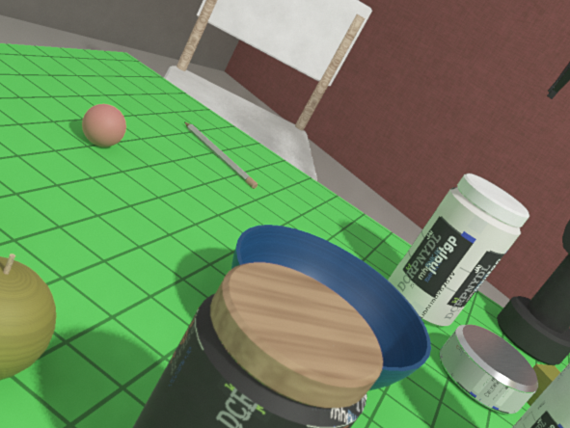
Input: Using depth, how far is the pencil seen at (x=222, y=155) from the ball seen at (x=103, y=125)? [millimetres]
Output: 177 mm
Input: Camera distance of the pencil seen at (x=222, y=155)? [millimetres]
Output: 732 mm
Input: So how far is the jar seen at (x=245, y=406) from pixel (x=29, y=323)? [millimetres]
Output: 123 mm
Input: How far apart, point to point, are pixel (x=222, y=138) and pixel (x=198, y=404)? [millimetres]
Output: 591 mm
Input: Measure pixel (x=56, y=58) to pixel (x=175, y=368), straight line. [millimetres]
Output: 598 mm
Input: Checking: how far is the ball seen at (x=103, y=125) from my camera right now? [millimetres]
Output: 582 mm
